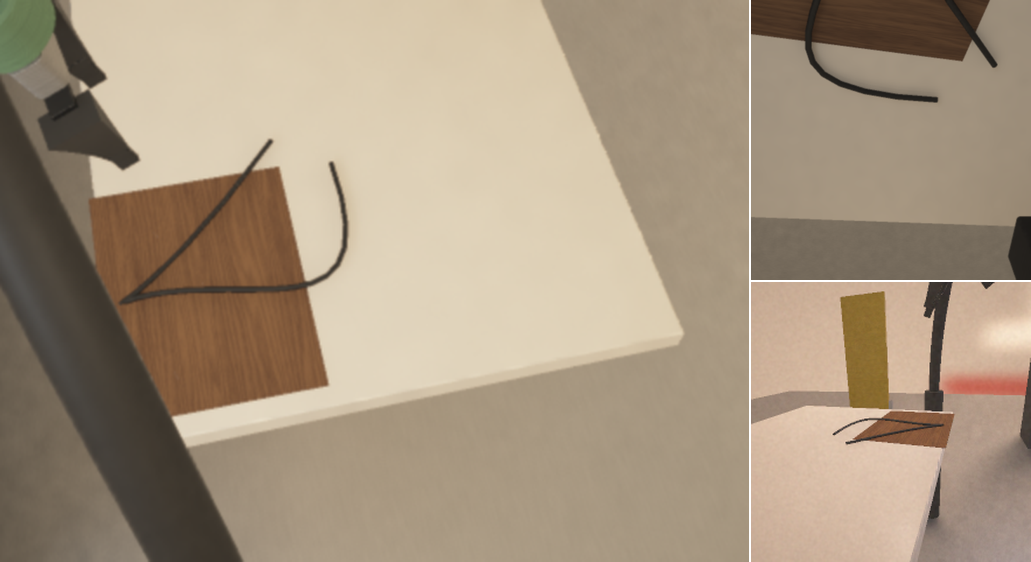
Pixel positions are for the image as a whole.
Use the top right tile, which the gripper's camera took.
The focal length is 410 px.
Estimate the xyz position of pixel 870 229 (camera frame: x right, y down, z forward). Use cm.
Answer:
(-11.3, 49.5, 226.5)

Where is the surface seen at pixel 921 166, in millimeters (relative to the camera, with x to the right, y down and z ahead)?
(44, 39, 609)

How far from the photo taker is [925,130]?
54.5 centimetres

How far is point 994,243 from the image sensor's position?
252.9 cm

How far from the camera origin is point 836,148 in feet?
1.84

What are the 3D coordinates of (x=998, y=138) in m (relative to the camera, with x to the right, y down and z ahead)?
(0.149, -0.003, 0.569)

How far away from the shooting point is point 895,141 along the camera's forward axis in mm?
560

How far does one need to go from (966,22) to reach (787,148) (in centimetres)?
29.1

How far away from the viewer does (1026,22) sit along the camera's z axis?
0.42m

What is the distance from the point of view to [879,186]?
25.40 inches

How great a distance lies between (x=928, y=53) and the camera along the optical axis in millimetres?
442

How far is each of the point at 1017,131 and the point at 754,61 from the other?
13.71 inches

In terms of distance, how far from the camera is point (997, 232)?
240.0cm

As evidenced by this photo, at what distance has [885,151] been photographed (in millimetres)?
575
